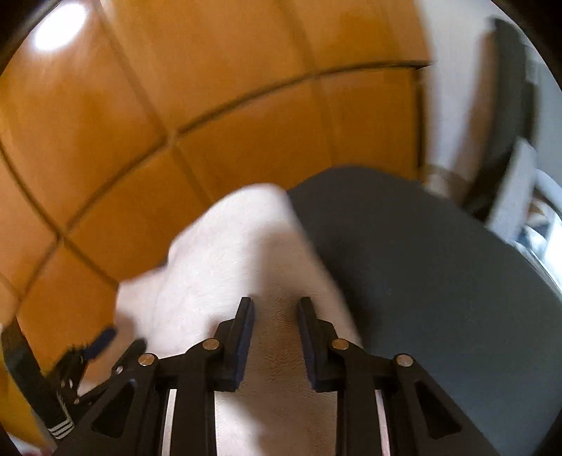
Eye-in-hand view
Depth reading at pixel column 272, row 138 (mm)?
440mm
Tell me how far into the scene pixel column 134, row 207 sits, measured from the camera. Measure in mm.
365mm
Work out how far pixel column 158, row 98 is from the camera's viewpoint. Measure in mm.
280mm
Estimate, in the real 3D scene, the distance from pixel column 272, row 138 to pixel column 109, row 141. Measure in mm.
342mm
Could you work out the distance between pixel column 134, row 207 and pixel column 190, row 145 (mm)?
168mm
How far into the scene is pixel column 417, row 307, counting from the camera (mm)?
201mm
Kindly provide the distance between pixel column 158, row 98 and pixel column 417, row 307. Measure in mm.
507mm
